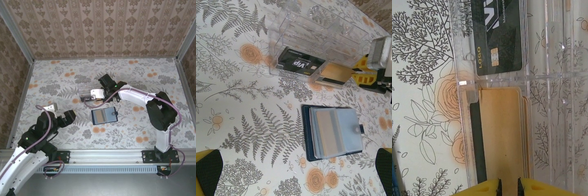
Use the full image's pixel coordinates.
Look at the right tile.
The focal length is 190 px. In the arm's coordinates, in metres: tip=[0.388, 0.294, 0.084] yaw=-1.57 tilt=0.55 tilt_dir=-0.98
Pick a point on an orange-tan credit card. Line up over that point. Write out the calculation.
Orange-tan credit card: pixel (502, 140)
Where the gripper would land: (477, 155)
Offset right in the picture ≈ 0.010 m
Offset up in the picture ≈ 0.015 m
Picture right, in the arm's axes = (cos(yaw), sin(yaw)) = (cos(-1.57), sin(-1.57)) = (0.001, -1.000)
Picture up, in the arm's axes = (-sin(yaw), cos(yaw)) = (1.000, 0.001)
Move = offset right × picture right + offset up × picture up = 0.010 × (0.001, -1.000) + 0.015 × (1.000, 0.001) = (0.015, -0.010) m
Target = tip + move = (0.388, 0.294) + (0.015, -0.010) = (0.403, 0.284) m
Length of the move = √(0.015² + (-0.010)²) = 0.018 m
Already lined up (within 0.02 m)? 0.018 < 0.02, so yes
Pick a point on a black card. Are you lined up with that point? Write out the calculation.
Black card: pixel (497, 39)
Where the gripper would land: (477, 155)
Offset right in the picture ≈ 0.010 m
Offset up in the picture ≈ 0.079 m
Picture right, in the arm's axes = (cos(yaw), sin(yaw)) = (cos(-1.57), sin(-1.57)) = (0.001, -1.000)
Picture up, in the arm's axes = (-sin(yaw), cos(yaw)) = (1.000, 0.001)
Move = offset right × picture right + offset up × picture up = 0.010 × (0.001, -1.000) + 0.079 × (1.000, 0.001) = (0.079, -0.010) m
Target = tip + move = (0.388, 0.294) + (0.079, -0.010) = (0.467, 0.284) m
Length of the move = √(0.079² + (-0.010)²) = 0.080 m
Lined up (within 0.02 m)? 0.080 ≥ 0.02, so no
